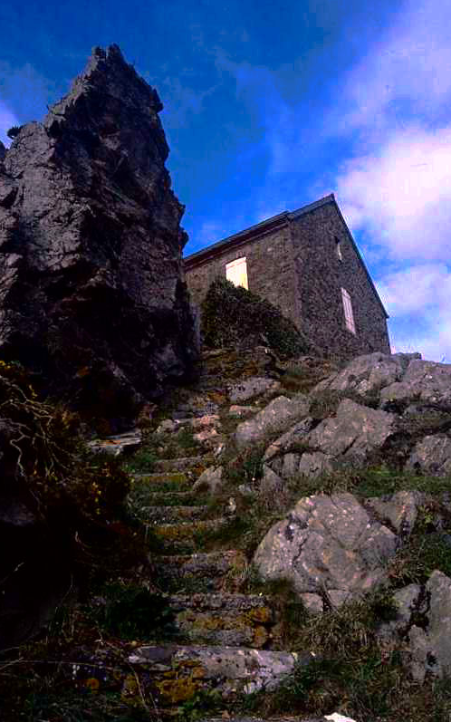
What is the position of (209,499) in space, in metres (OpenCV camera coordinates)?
(-0.18, 1.56, 6.36)

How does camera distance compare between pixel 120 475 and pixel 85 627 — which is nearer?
pixel 85 627

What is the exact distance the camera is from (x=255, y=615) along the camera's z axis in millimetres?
4400

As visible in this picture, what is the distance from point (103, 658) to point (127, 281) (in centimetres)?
764

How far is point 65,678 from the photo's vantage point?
3.22 meters

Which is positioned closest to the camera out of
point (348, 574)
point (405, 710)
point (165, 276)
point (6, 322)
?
point (405, 710)

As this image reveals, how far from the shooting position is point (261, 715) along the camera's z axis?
3.30 meters

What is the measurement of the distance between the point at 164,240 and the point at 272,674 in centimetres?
947

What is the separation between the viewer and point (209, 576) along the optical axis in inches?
201

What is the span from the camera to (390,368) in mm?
8013

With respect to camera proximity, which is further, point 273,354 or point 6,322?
point 273,354

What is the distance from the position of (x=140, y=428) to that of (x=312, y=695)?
634 centimetres

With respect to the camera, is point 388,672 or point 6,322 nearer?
point 388,672

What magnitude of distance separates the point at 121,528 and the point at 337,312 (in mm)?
16337

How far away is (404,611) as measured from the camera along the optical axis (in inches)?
156

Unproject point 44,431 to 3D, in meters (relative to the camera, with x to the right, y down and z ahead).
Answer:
(-1.41, 0.55, 4.41)

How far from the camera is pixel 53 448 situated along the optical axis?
4.46 m

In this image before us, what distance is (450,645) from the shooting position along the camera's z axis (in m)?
3.67

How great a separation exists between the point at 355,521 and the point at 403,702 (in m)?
1.67

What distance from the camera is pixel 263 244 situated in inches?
767

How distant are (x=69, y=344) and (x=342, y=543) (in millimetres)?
5573

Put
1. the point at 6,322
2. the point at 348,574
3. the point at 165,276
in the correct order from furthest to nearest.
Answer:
1. the point at 165,276
2. the point at 6,322
3. the point at 348,574

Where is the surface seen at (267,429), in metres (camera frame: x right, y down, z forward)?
(0.55, 0.90, 7.36)
